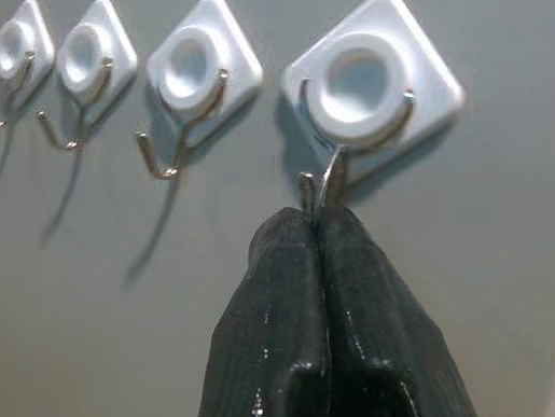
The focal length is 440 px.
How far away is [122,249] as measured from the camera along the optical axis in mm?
161

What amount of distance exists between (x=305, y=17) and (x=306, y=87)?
0.89 inches

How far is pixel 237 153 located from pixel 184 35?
0.154ft

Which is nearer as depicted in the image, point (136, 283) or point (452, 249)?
point (452, 249)

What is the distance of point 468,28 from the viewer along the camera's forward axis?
10.5 cm

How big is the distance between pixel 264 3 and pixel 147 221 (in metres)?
0.083

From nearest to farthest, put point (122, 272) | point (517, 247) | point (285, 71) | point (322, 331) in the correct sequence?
point (322, 331) → point (517, 247) → point (285, 71) → point (122, 272)

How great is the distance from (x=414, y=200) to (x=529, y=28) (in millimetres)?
47

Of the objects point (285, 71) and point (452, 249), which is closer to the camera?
point (452, 249)

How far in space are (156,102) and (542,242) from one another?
5.29 inches

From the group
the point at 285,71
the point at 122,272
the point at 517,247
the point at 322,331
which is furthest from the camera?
the point at 122,272

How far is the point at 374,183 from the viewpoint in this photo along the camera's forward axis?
11.9 centimetres

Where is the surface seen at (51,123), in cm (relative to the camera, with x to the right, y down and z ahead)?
(-9.7, -3.7, 18.6)

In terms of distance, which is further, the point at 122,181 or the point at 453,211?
the point at 122,181

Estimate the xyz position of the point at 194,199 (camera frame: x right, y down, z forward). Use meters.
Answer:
(-0.030, -0.003, 0.156)

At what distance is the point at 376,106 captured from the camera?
0.372 ft

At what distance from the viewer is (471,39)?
105 millimetres

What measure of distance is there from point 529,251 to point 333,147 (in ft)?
0.179

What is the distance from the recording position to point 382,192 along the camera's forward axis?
117mm

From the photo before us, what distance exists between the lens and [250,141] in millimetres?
141

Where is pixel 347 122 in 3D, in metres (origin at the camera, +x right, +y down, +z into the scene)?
(0.019, -0.023, 0.116)

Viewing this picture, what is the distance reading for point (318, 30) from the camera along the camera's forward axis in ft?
0.418

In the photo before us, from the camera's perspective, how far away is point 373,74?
0.113m
